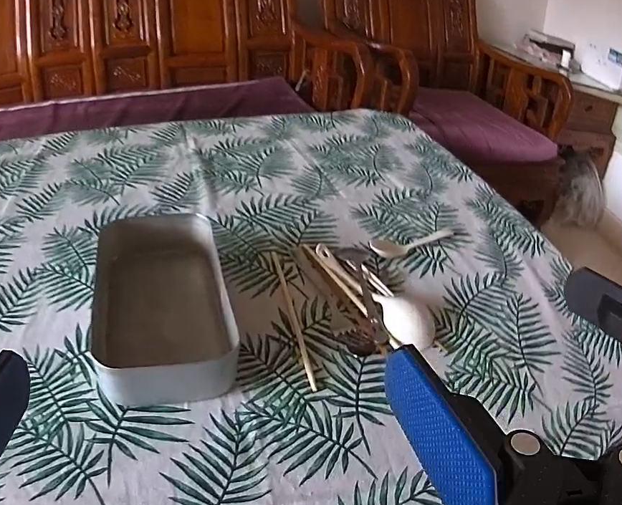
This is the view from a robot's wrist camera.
| the point at [403, 175]-to-point at [456, 154] depth gap (mm) | 417 |
| depth of the point at [137, 157] (mm) | 677 |
| lens-to-point at [72, 220] distance (mm) | 520 |
| 3D distance between the point at [64, 342] and the point at [44, 126] (mm) | 927 |
